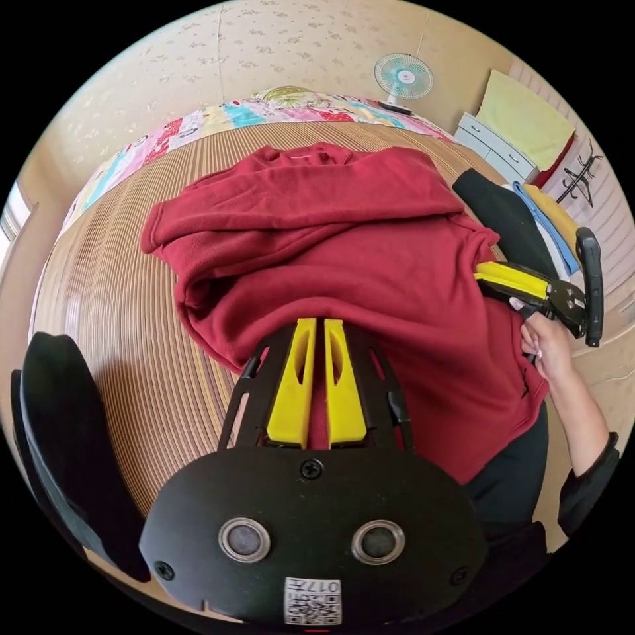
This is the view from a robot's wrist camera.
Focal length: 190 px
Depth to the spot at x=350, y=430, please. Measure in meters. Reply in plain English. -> The spot at x=350, y=430 lies at roughly 0.064 metres from the camera.
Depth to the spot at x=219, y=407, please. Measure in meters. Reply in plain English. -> The spot at x=219, y=407 lies at roughly 0.145 metres from the camera.
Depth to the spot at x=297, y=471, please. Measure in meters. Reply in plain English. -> The spot at x=297, y=471 lies at roughly 0.045 metres from the camera.
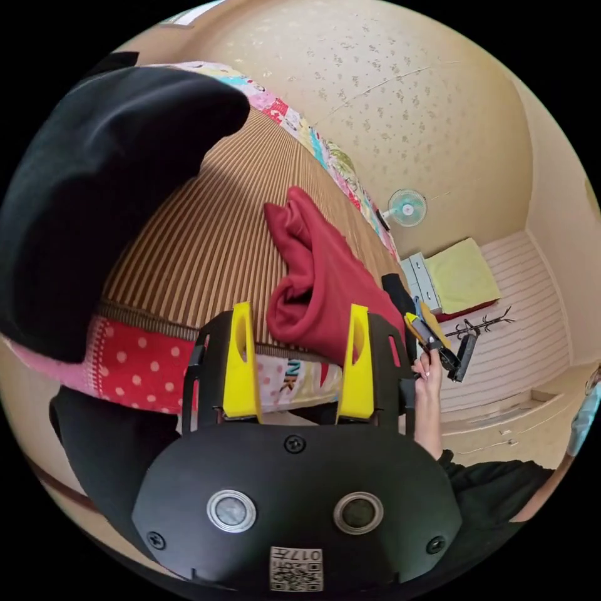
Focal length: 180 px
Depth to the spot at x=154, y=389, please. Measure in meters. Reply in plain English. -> The spot at x=154, y=389 lies at roughly 0.135 metres from the camera.
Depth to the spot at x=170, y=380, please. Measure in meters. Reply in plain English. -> The spot at x=170, y=380 lies at roughly 0.147 metres from the camera.
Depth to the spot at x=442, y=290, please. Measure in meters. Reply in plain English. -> The spot at x=442, y=290 lies at roughly 2.372 metres from the camera.
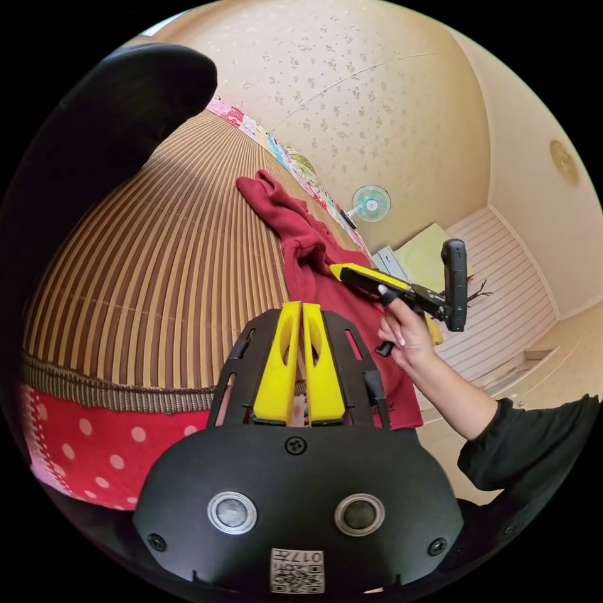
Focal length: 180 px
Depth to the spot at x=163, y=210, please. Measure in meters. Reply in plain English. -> The spot at x=163, y=210 lies at roughly 0.139 metres from the camera.
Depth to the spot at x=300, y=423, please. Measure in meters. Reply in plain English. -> The spot at x=300, y=423 lies at roughly 0.169 metres from the camera.
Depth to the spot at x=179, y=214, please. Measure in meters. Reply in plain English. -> The spot at x=179, y=214 lies at roughly 0.155 metres from the camera.
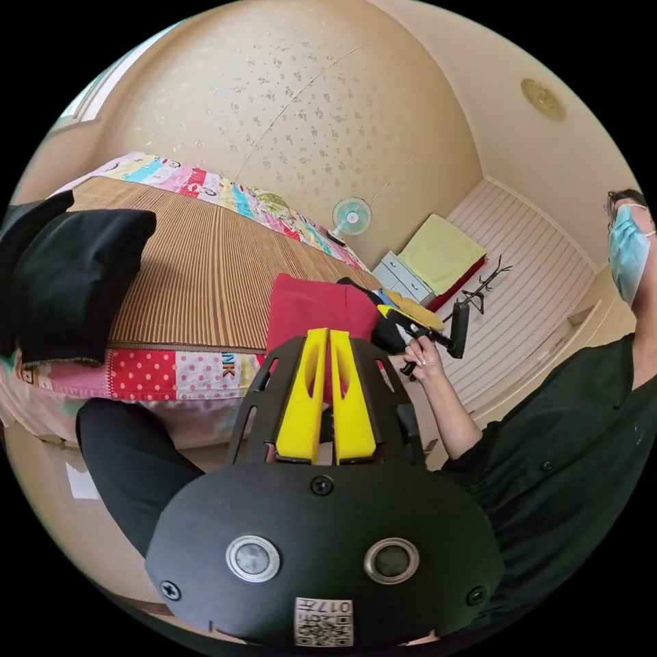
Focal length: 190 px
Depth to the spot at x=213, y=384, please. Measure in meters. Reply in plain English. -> The spot at x=213, y=384 lies at roughly 0.356 metres from the camera.
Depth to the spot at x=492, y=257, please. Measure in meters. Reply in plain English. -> The spot at x=492, y=257 lies at roughly 2.343 metres from the camera.
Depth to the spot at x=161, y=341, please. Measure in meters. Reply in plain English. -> The spot at x=161, y=341 lies at roughly 0.302 metres from the camera.
